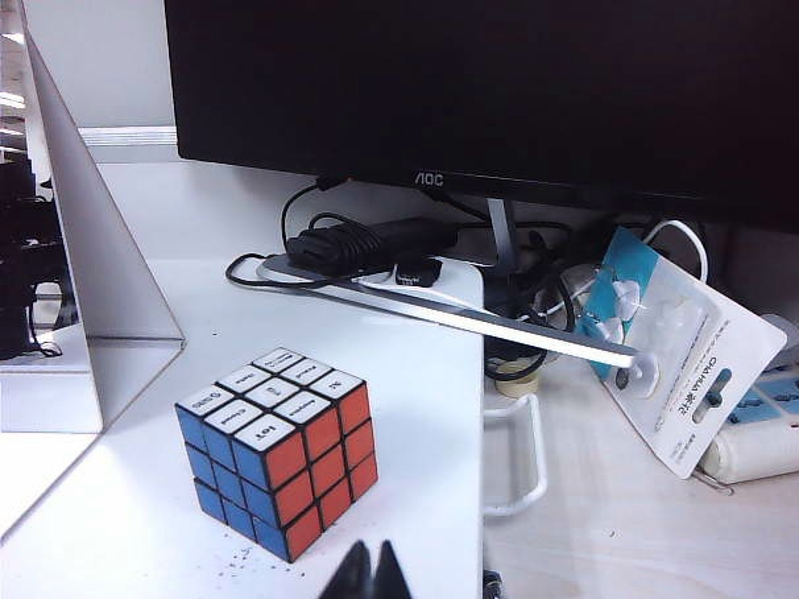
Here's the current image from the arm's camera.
Question: Right or left: which way to slide the gripper toward the cube at (278, 450)?
Answer: left

Question: How much lateral travel brings the tool tip in line with the packet at (673, 348)? (in inches)
Answer: right: 6.2 in

Question: Where along the depth axis is the packet at (673, 348), counting from the camera? (in inches)
Answer: 14.9 in

